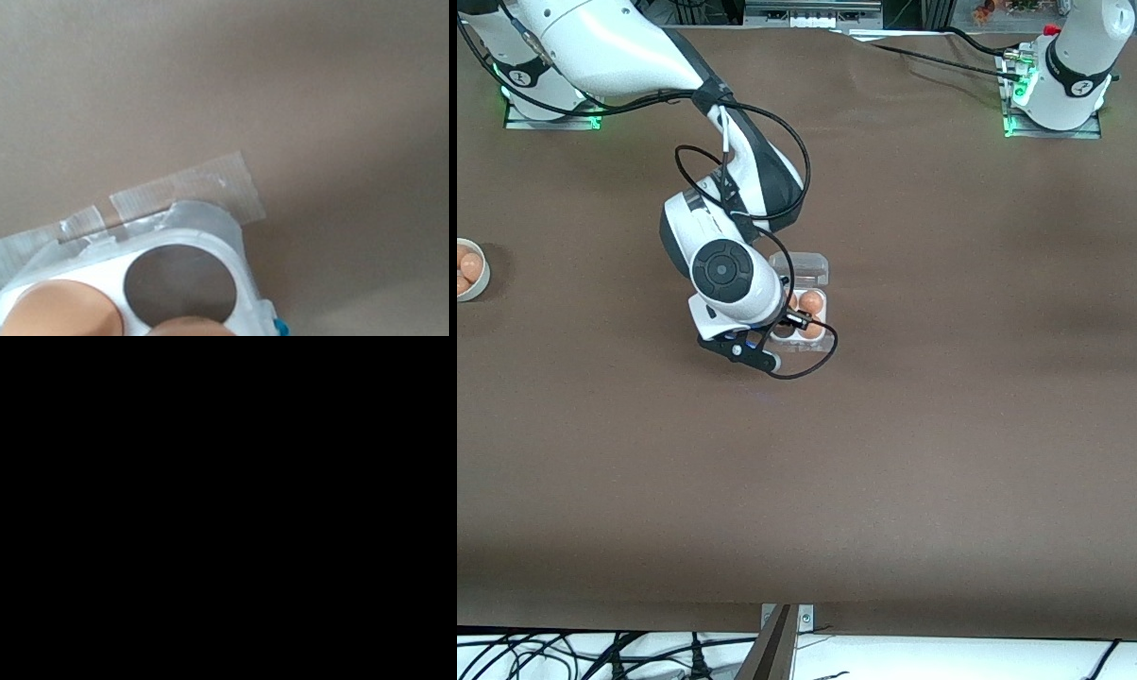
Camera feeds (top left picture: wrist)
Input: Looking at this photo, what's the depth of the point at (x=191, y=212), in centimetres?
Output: 19.9 cm
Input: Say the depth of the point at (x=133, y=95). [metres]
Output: 0.198 m
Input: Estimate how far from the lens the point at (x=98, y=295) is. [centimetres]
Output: 18.6 cm
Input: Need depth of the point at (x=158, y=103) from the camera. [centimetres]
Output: 19.9 cm
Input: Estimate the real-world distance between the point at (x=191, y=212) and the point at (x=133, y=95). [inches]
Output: 1.9 in
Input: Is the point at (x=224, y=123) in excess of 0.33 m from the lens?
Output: no
